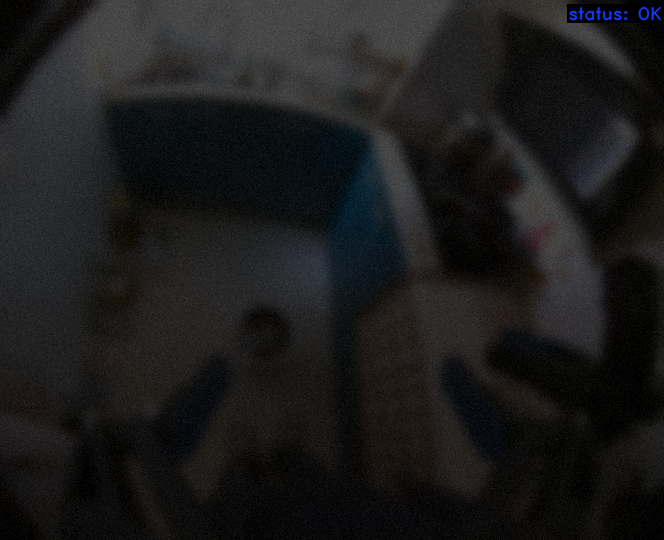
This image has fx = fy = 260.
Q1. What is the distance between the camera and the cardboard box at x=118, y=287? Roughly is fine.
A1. Roughly 864 mm.

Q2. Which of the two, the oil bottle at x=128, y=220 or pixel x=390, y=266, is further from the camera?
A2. The oil bottle at x=128, y=220.

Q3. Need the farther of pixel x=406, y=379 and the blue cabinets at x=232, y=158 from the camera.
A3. The blue cabinets at x=232, y=158.

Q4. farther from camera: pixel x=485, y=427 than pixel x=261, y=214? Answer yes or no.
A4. No.

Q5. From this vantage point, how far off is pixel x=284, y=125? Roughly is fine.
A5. Roughly 900 mm.

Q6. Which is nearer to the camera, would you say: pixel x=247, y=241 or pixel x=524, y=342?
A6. Pixel x=524, y=342.

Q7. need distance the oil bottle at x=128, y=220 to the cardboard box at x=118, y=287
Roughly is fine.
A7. Roughly 341 mm.

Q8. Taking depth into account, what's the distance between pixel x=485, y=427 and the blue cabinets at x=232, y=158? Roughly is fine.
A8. Roughly 1256 mm.

